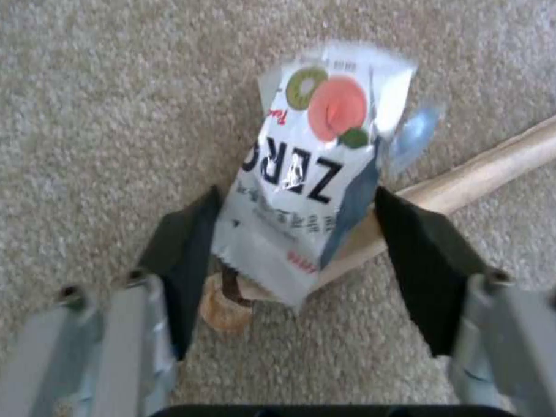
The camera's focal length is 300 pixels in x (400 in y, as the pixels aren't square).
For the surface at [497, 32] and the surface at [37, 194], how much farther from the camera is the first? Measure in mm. 62 mm behind.
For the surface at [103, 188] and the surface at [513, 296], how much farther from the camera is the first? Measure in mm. 53 mm behind.
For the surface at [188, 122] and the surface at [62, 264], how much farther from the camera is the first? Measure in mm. 21 mm behind.
